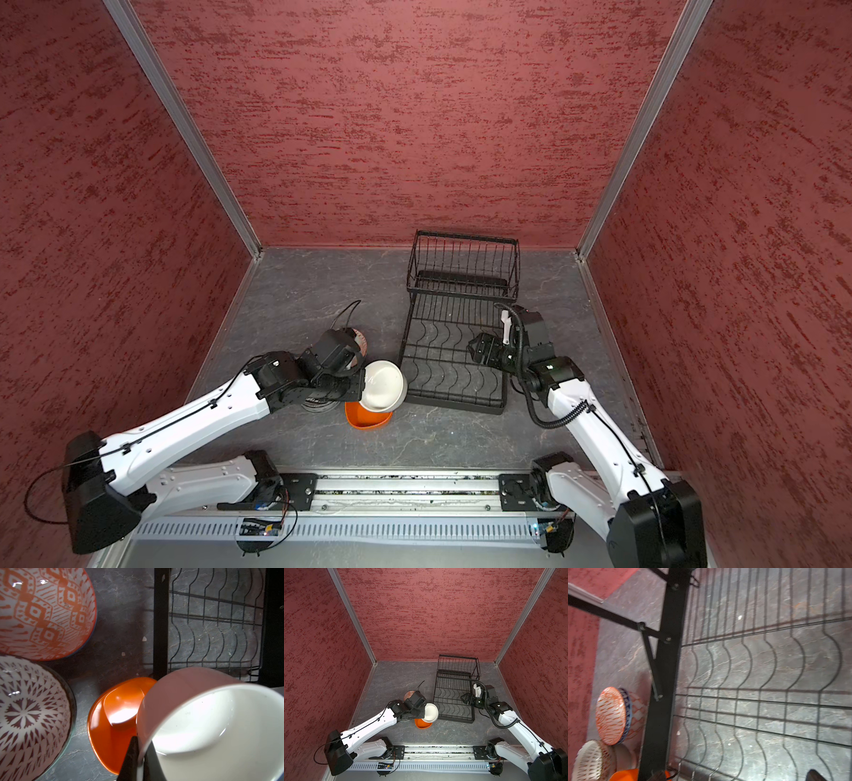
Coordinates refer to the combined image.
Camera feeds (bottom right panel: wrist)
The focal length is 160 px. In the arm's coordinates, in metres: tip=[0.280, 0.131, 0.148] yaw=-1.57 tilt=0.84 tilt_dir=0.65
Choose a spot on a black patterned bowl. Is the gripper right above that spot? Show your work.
Black patterned bowl: at (589, 763)
Going straight down, the gripper lands at: (790, 746)
Gap right in the image ≈ -0.439 m
Gap up in the image ≈ -0.059 m
Image right, in the arm's axes = (cos(yaw), sin(yaw)) = (cos(-1.57), sin(-1.57)) = (0.001, -1.000)
Image up, in the arm's axes = (-sin(yaw), cos(yaw)) = (1.000, 0.001)
Move = gap right × image right + gap up × image up = -0.439 × (0.001, -1.000) + (-0.059) × (1.000, 0.001) = (-0.059, 0.439) m
Goal = tip + move = (0.280, 0.131) + (-0.059, 0.439) = (0.221, 0.570) m
Distance to move = √((-0.059)² + 0.439²) = 0.443 m
Lined up (within 0.02 m)? 0.443 ≥ 0.02, so no
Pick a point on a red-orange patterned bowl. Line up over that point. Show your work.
Red-orange patterned bowl: at (611, 715)
Going straight down, the gripper lands at: (790, 746)
Gap right in the image ≈ -0.401 m
Gap up in the image ≈ 0.043 m
Image right, in the arm's axes = (cos(yaw), sin(yaw)) = (cos(-1.57), sin(-1.57)) = (0.001, -1.000)
Image up, in the arm's axes = (-sin(yaw), cos(yaw)) = (1.000, 0.001)
Move = gap right × image right + gap up × image up = -0.401 × (0.001, -1.000) + 0.043 × (1.000, 0.001) = (0.043, 0.401) m
Goal = tip + move = (0.280, 0.131) + (0.043, 0.401) = (0.323, 0.532) m
Distance to move = √(0.043² + 0.401²) = 0.403 m
Lined up before moving (within 0.02 m)? 0.403 ≥ 0.02, so no
